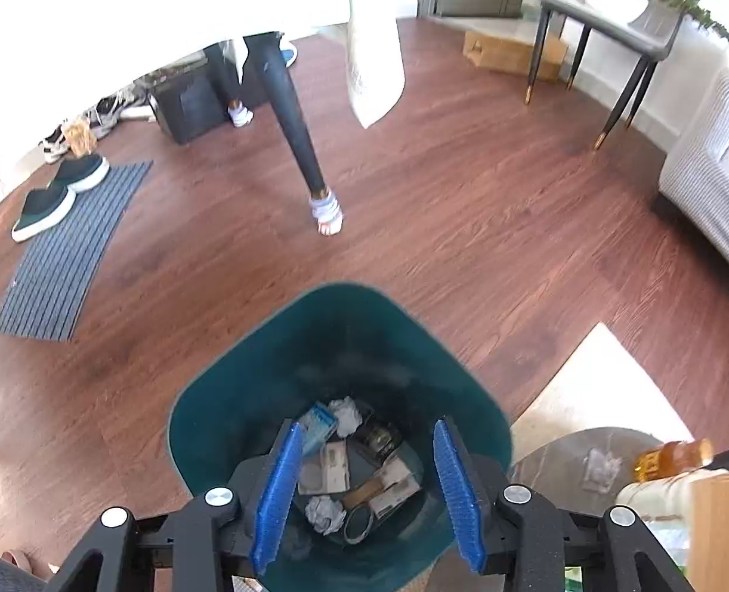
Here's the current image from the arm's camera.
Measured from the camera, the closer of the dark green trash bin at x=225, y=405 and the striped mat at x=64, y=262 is the dark green trash bin.
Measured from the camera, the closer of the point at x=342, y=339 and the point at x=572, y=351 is the point at x=342, y=339.
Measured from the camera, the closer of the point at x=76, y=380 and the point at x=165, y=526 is the point at x=165, y=526.
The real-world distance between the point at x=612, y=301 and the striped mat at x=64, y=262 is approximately 128.3 cm.
